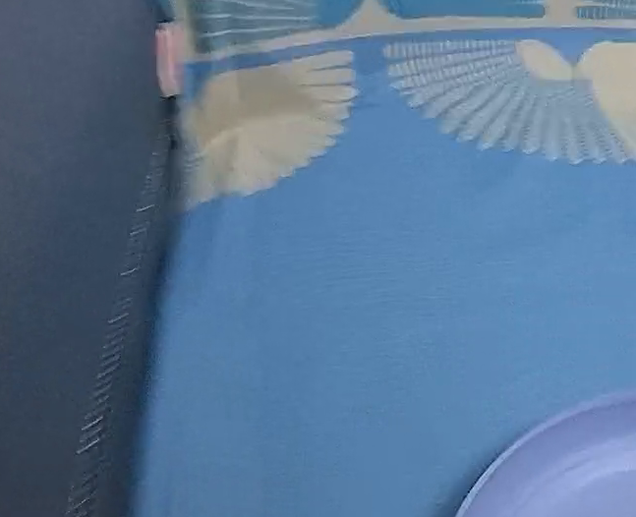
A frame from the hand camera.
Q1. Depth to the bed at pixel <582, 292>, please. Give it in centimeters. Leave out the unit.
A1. 38.2

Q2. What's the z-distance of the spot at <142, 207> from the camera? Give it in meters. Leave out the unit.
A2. 0.445

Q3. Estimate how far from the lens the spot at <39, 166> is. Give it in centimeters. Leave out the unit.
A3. 34.9

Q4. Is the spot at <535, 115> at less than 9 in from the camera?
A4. Nope.

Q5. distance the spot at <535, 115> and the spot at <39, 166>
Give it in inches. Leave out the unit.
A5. 13.3

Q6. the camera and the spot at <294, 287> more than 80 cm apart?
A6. Nope.

